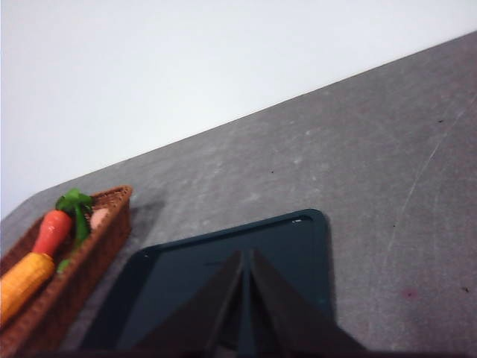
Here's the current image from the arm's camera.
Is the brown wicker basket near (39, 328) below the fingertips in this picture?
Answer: yes
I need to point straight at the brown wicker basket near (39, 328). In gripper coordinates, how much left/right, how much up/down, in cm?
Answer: 21 cm to the left / 20 cm down
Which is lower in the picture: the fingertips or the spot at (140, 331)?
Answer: the spot at (140, 331)
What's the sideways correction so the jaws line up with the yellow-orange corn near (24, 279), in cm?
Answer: 29 cm to the left
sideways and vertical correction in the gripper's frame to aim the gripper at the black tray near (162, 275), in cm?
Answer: 10 cm to the left / 18 cm down
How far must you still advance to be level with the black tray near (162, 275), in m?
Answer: 0.23 m
